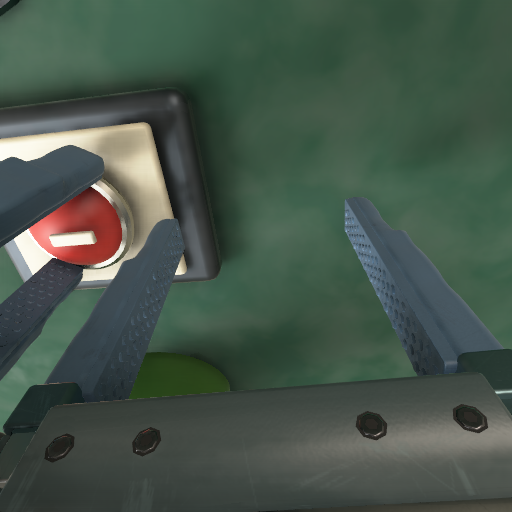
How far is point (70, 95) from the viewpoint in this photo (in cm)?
17.7

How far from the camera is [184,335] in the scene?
0.856ft

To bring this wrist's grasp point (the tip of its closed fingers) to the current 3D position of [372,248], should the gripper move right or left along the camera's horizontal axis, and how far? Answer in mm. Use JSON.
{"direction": "right", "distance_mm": 39}

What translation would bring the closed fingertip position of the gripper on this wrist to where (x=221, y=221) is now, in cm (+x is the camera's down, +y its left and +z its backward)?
(-0.5, 2.4, -4.2)

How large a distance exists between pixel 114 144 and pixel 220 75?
0.205 feet

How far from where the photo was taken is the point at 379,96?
0.17 metres

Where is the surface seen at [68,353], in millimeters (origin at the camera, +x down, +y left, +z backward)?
(26, 51, -92)

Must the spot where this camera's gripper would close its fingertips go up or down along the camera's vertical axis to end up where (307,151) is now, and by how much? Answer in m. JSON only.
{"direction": "up", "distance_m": 0.041}

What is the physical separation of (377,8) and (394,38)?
0.049 feet

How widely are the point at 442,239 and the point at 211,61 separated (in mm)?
167

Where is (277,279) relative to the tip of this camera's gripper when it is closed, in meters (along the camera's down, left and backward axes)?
(0.032, -0.012, -0.063)

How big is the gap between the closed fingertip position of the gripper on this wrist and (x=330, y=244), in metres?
0.07

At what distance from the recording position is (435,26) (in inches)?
6.08

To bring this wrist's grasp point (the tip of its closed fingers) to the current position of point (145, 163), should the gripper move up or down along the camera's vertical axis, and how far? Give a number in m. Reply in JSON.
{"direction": "up", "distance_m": 0.029}

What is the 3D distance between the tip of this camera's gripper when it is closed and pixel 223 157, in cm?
5.0

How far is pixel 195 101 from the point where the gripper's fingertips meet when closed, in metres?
0.07

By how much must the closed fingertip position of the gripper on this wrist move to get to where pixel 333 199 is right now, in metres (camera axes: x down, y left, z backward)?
(-0.017, -0.043, -0.032)

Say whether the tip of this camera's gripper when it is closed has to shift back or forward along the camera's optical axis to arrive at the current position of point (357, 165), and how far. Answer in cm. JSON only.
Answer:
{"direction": "forward", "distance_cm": 2.1}

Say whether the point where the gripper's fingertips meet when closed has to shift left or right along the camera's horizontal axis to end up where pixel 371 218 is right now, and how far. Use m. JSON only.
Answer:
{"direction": "right", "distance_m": 0.044}

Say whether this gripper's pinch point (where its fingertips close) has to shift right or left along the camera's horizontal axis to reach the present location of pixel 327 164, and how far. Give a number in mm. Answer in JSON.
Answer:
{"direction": "right", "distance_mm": 37}
